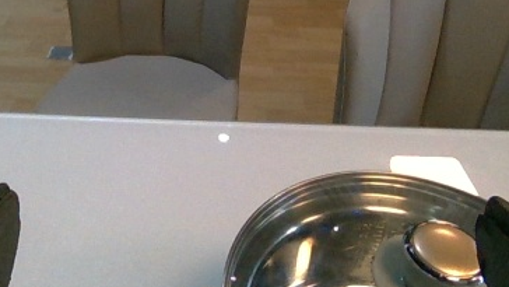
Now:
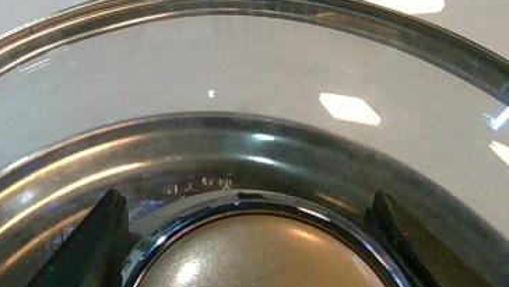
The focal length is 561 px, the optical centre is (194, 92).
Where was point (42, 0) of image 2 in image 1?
[213, 147]
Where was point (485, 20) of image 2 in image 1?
out of view
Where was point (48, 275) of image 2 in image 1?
on the gripper
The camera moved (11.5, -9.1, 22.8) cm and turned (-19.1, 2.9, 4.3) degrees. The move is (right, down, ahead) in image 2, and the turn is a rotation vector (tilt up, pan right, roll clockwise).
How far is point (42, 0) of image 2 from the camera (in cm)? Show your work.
Same point in image 1: (213, 147)
Lens distortion: small
Corrected for the turn = (213, 147) rotated by (19.1, -2.9, -4.3) degrees = (181, -43)
Disparity in x = 181 - 42 = 139 px
Pixels from centre = 181 - 194 = -13 px
Depth = (focal length × move right - pixels from centre × move ahead) / disparity = (561 × 11.5 - (-13) × 22.8) / 139 = (6451.5 - (-296.4)) / 139 = 6747.9 / 139 = 48.5 cm
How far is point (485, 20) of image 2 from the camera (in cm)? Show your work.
Same point in image 1: out of view, so can't triangulate
Estimated depth ≈ 47.2 cm
